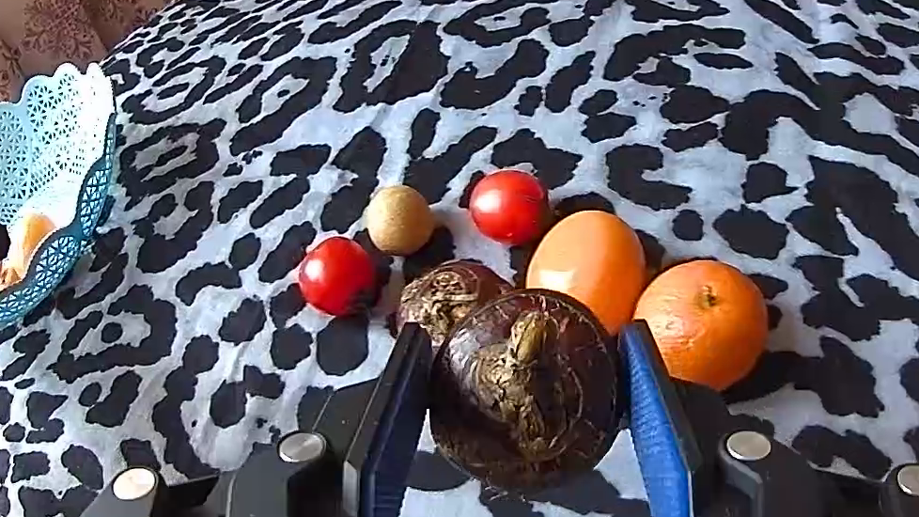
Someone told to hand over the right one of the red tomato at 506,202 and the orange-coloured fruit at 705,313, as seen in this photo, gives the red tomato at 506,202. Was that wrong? Yes.
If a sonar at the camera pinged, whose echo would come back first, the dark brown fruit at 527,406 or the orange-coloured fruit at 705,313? The dark brown fruit.
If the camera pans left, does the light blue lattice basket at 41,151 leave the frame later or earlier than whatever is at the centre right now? Later.
